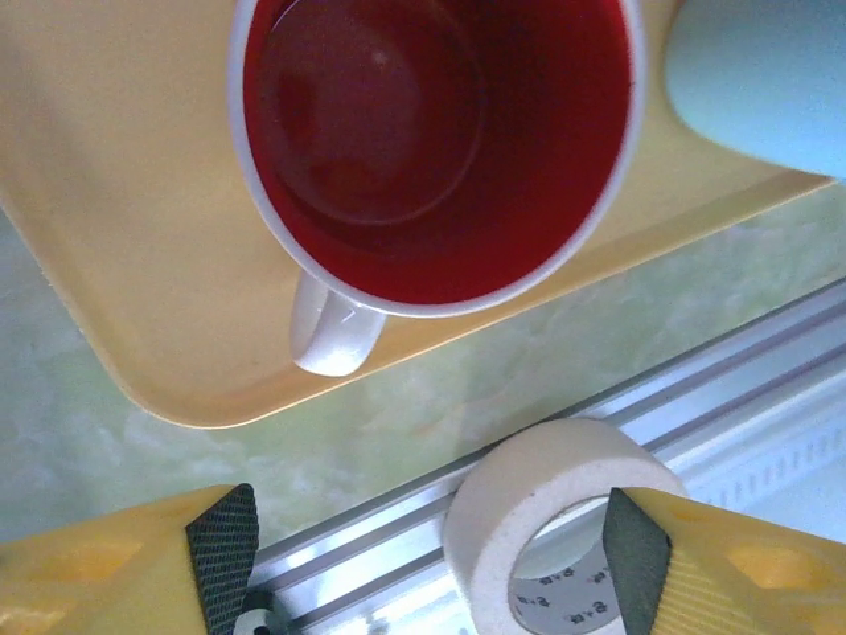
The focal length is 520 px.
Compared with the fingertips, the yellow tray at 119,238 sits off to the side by 9.7 cm left.
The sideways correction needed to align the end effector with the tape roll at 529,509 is 4.2 cm right.
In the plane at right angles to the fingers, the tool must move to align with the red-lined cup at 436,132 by 0.1 cm right and 4.2 cm up.
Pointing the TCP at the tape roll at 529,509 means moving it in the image down.
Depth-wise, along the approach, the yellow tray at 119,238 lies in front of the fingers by 8.1 cm.
